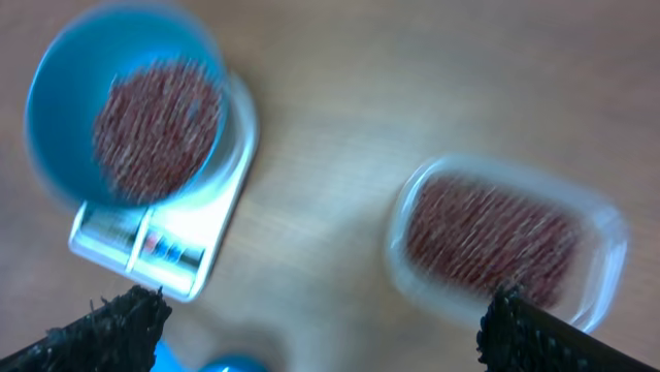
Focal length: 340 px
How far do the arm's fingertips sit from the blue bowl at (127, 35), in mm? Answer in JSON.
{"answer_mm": 304}

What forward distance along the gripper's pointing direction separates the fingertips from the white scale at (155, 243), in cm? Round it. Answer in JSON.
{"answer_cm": 21}

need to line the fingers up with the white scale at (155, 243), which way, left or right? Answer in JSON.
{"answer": "left"}

